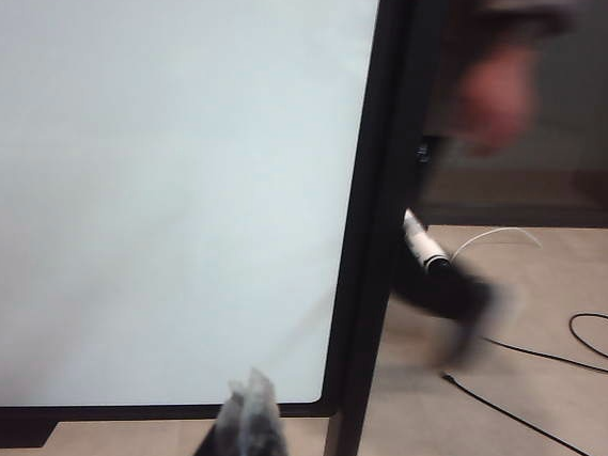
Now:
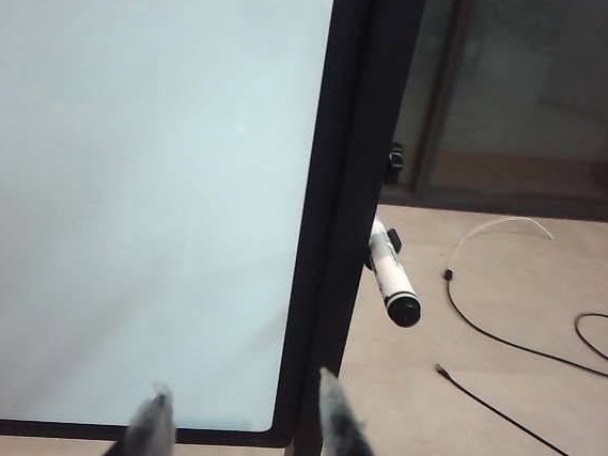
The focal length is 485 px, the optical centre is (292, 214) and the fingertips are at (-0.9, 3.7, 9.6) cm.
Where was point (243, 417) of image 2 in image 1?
[292, 391]
